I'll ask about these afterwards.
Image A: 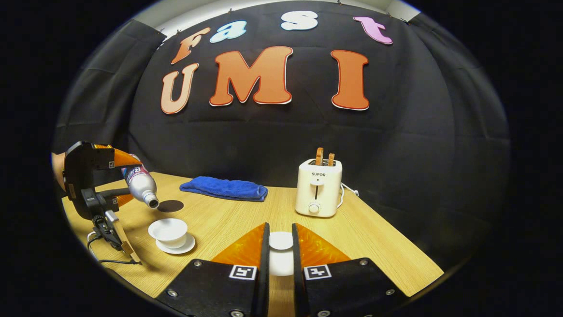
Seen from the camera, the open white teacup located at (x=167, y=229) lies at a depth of 205 millimeters.
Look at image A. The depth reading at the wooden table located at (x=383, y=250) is 213 millimeters.
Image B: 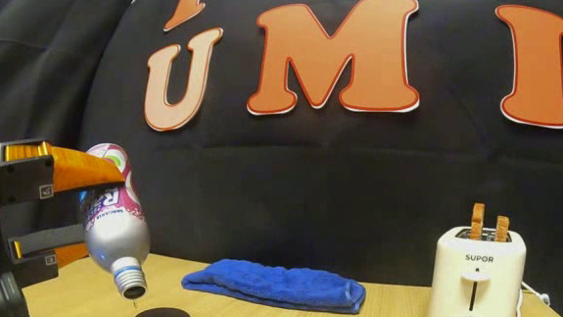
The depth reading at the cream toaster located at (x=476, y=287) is 287 millimeters.
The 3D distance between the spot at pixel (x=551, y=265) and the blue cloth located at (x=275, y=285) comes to 545 millimeters.
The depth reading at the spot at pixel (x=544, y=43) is 404 millimeters.
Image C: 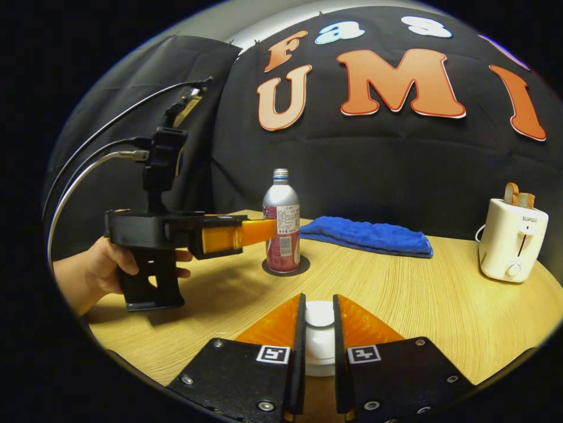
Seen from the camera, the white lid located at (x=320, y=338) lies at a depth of 94 millimeters.
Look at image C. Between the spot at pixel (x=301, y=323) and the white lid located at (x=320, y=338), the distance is 17 millimeters.
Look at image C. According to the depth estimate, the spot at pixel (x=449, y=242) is 365 millimeters from the camera.
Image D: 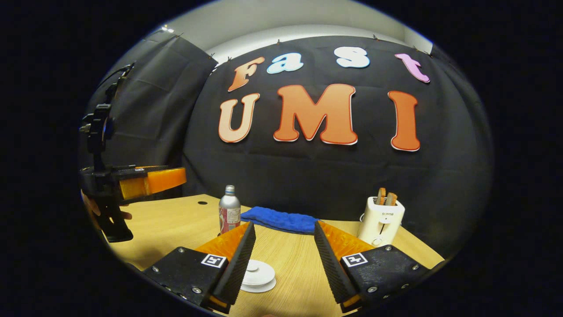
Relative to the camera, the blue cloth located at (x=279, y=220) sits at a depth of 524 millimeters.
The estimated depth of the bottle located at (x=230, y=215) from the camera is 325 millimeters.
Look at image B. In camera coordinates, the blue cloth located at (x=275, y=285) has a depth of 551 millimeters.
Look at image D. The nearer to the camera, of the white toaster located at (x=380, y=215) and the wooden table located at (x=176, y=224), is the white toaster.
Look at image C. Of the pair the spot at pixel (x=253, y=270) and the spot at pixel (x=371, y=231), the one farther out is the spot at pixel (x=371, y=231).
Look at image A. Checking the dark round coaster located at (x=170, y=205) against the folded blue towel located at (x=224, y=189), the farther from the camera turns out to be the folded blue towel.
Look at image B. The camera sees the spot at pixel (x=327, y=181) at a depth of 634 millimeters.
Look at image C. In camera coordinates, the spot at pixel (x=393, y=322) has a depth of 167 millimeters.
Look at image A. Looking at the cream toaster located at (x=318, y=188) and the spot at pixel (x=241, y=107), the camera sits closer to the cream toaster located at (x=318, y=188).
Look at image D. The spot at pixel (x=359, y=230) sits 388 millimeters from the camera.
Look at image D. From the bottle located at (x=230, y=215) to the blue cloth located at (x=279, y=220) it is 258 millimeters.
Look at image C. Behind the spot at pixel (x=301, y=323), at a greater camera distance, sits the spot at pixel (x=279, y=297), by 160 millimeters.
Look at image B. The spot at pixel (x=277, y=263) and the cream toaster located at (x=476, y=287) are 477 millimeters apart.
